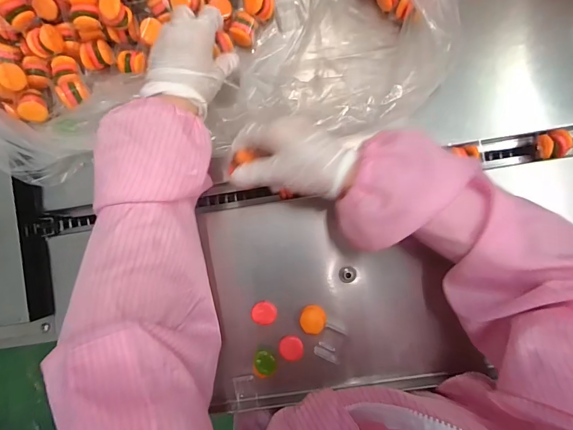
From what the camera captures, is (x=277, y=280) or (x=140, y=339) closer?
(x=140, y=339)

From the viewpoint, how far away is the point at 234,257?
0.441 meters

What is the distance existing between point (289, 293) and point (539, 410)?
0.874ft

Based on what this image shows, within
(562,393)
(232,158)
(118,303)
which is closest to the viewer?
(562,393)

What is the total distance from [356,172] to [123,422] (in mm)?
244

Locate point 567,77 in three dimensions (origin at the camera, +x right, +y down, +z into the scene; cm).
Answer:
(45.7, -22.4, 58.9)

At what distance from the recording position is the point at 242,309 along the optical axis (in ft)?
1.444

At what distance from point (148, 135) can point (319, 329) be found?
0.897ft

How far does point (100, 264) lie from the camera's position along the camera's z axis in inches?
11.82

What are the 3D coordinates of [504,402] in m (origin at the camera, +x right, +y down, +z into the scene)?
(0.171, 0.147, 0.283)

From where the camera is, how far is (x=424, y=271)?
42.5 centimetres

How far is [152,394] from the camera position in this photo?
0.850ft

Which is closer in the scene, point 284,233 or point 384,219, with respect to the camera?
point 384,219

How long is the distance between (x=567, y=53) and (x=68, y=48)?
724 millimetres

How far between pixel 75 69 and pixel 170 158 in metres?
0.232

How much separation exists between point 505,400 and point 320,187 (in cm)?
22.1

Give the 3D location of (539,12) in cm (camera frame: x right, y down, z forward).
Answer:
(41.2, -32.9, 58.9)

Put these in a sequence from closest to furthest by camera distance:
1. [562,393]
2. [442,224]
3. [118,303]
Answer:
[562,393]
[118,303]
[442,224]

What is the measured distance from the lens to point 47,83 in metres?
0.432

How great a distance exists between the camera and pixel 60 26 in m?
0.424

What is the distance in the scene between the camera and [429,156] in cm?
28.7

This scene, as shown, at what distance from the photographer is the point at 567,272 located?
28.3cm

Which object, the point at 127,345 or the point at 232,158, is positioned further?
the point at 232,158
